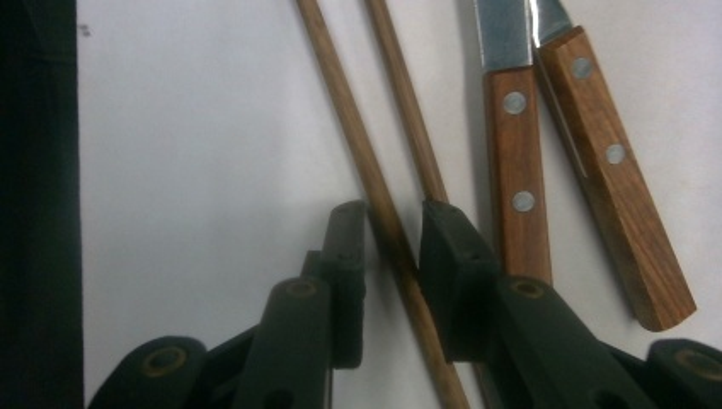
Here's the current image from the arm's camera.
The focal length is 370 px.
> Find the depth of the spot at 331,297. Reply in plain English.
In camera coordinates, the spot at 331,297 has a depth of 67 mm.
> Is the spot at 710,132 less than 60 mm from the camera? True or false?
false
> Can you see whether the spot at 174,57 or the spot at 697,317 is farther from the camera? Reply in plain English.
Of the spot at 174,57 and the spot at 697,317, the one farther from the camera is the spot at 697,317.
> What's the camera depth reading for the spot at 162,108? Reply in plain English.
The estimated depth of the spot at 162,108 from the camera is 103 mm.
